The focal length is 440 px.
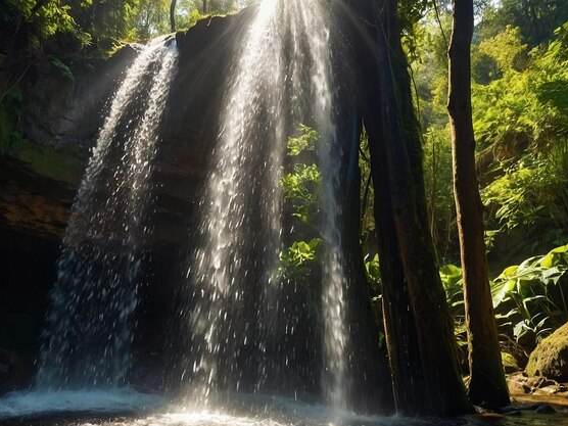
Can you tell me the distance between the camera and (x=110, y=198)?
29.5ft

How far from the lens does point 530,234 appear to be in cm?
916

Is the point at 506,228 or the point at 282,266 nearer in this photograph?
the point at 282,266

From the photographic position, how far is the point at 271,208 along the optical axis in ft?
26.2

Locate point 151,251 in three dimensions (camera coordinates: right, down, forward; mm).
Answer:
(-3065, 899, 10140)

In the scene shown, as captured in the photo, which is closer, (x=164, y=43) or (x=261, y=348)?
(x=261, y=348)

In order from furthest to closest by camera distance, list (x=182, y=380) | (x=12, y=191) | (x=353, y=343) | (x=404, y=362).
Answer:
(x=12, y=191) > (x=182, y=380) > (x=353, y=343) > (x=404, y=362)

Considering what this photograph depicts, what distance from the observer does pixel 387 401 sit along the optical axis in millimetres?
5080

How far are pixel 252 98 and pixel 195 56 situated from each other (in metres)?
1.88

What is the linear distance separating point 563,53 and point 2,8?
10.5 m

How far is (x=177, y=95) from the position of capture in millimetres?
9182

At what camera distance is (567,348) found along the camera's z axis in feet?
16.9

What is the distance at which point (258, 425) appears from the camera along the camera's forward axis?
4.07m

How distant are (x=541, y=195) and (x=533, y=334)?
2.95m

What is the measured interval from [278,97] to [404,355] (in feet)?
17.9

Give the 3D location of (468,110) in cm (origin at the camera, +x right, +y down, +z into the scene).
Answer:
(210, -116, 497)

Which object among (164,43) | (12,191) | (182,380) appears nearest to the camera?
(182,380)

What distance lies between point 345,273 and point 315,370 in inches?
59.5

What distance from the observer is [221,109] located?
352 inches

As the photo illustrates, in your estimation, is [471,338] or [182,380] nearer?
[471,338]

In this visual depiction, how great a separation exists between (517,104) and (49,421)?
938 centimetres

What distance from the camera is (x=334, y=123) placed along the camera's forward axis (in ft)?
21.5

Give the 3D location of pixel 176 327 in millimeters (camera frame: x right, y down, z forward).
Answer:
(-2204, 2339, 8948)
